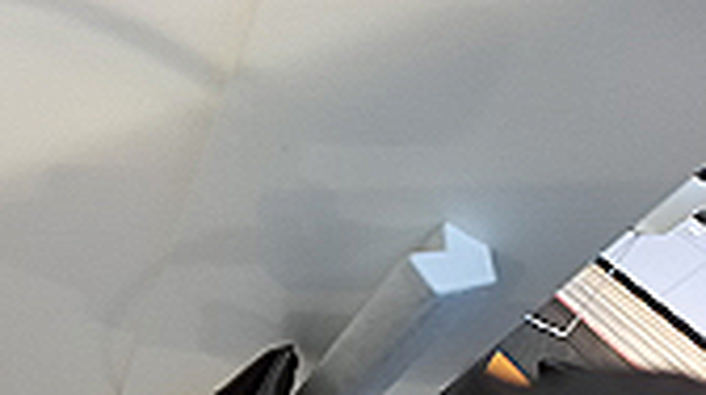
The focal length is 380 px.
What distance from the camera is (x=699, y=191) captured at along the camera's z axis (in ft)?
5.66

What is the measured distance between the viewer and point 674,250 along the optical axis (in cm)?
357.8

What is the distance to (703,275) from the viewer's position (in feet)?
11.25

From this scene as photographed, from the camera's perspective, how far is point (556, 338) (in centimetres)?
223.6

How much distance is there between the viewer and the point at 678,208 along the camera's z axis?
1.78 meters

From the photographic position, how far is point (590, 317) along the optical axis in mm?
2602
